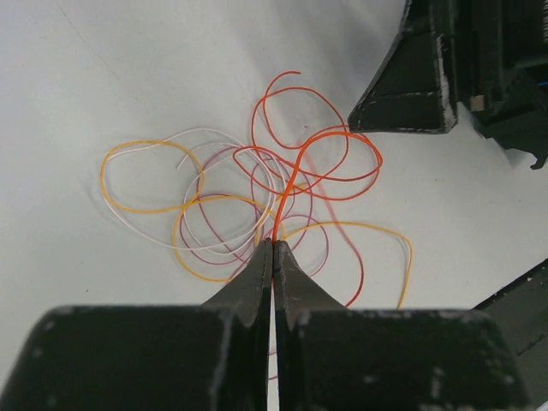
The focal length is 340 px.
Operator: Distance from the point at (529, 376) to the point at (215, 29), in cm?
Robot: 47.6cm
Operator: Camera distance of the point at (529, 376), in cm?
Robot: 34.7cm
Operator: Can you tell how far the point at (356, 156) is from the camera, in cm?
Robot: 33.4cm
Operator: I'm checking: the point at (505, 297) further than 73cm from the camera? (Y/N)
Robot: N
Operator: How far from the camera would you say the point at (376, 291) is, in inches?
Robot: 13.1in
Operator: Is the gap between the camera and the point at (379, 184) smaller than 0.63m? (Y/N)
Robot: Y
